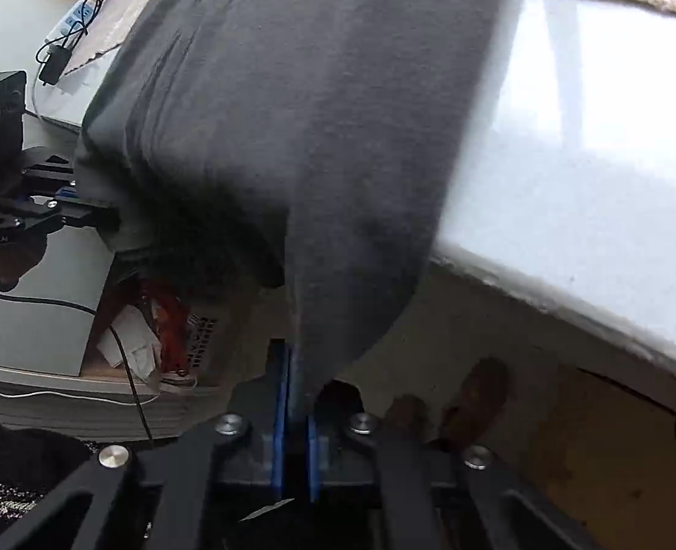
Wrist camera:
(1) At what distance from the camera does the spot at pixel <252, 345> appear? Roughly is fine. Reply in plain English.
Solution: The depth of the spot at pixel <252, 345> is 119 cm.
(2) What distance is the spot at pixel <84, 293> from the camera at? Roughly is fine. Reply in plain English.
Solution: From the viewpoint of this photo, the spot at pixel <84, 293> is 76 cm away.
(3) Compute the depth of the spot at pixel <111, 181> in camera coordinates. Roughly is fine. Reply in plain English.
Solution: As far as I can tell, the spot at pixel <111, 181> is 19 cm from the camera.
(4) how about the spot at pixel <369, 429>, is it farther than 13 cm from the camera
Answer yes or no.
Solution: No
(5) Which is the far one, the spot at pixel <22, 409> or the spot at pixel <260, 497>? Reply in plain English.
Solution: Between the spot at pixel <22, 409> and the spot at pixel <260, 497>, the more distant from the lens is the spot at pixel <22, 409>.
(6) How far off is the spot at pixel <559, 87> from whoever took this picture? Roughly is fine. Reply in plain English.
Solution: Relative to the camera, the spot at pixel <559, 87> sits at a depth of 7 cm.
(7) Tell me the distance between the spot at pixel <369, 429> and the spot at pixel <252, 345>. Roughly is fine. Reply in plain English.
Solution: A straight line from the spot at pixel <369, 429> to the spot at pixel <252, 345> would be 117 cm long.
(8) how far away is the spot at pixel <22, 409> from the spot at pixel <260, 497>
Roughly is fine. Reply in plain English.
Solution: distance from the spot at pixel <260, 497> to the spot at pixel <22, 409> is roughly 111 cm
